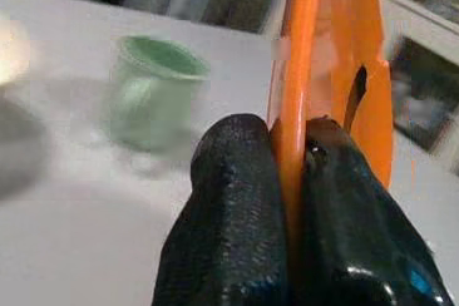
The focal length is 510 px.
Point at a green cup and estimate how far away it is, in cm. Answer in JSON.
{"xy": [151, 92], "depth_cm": 44.0}
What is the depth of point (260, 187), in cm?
6.8
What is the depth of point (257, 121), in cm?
8.2
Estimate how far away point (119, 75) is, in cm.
44.9
